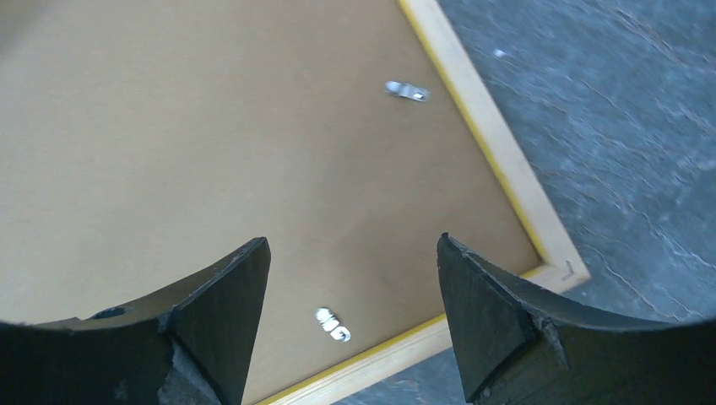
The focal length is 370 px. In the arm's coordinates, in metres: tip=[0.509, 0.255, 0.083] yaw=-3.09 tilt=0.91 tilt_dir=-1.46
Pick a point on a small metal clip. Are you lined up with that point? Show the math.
Small metal clip: at (398, 89)
Spot straight below the gripper: (362, 234)
Offset right in the picture ≈ 0.021 m
Offset up in the picture ≈ 0.085 m
Picture right, in the arm's axes = (cos(yaw), sin(yaw)) = (cos(-3.09), sin(-3.09)) = (-0.999, -0.052)
Picture up, in the arm's axes = (-sin(yaw), cos(yaw)) = (0.052, -0.999)
Move = offset right × picture right + offset up × picture up = 0.021 × (-0.999, -0.052) + 0.085 × (0.052, -0.999) = (-0.017, -0.086) m
New position = tip + move = (0.509, 0.255) + (-0.017, -0.086) = (0.492, 0.169) m
Length of the move = √((-0.017)² + (-0.086)²) = 0.088 m
Lined up (within 0.02 m)? 0.088 ≥ 0.02, so no
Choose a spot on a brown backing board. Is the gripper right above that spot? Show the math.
Brown backing board: at (204, 128)
Spot straight below the gripper: (362, 234)
Offset right in the picture ≈ -0.096 m
Offset up in the picture ≈ 0.064 m
Picture right, in the arm's axes = (cos(yaw), sin(yaw)) = (cos(-3.09), sin(-3.09)) = (-0.999, -0.052)
Picture up, in the arm's axes = (-sin(yaw), cos(yaw)) = (0.052, -0.999)
Move = offset right × picture right + offset up × picture up = -0.096 × (-0.999, -0.052) + 0.064 × (0.052, -0.999) = (0.099, -0.059) m
New position = tip + move = (0.509, 0.255) + (0.099, -0.059) = (0.608, 0.196) m
Length of the move = √(0.099² + (-0.059)²) = 0.115 m
Lined up (within 0.02 m)? 0.115 ≥ 0.02, so no
